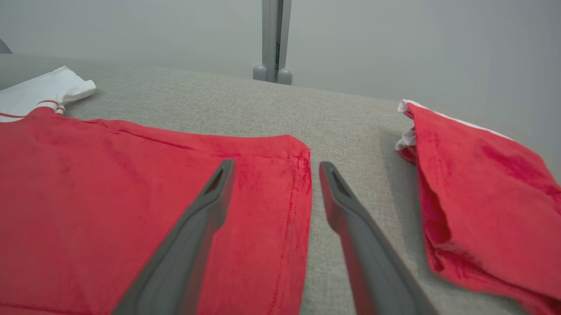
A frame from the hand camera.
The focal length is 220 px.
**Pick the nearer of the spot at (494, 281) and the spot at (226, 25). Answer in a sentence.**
Weighing the spot at (494, 281) against the spot at (226, 25) for camera distance, the nearer is the spot at (494, 281).

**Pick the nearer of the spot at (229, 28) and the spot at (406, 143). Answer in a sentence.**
Weighing the spot at (229, 28) against the spot at (406, 143) for camera distance, the nearer is the spot at (406, 143).

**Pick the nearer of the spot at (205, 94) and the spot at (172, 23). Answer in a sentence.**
Weighing the spot at (205, 94) against the spot at (172, 23) for camera distance, the nearer is the spot at (205, 94).

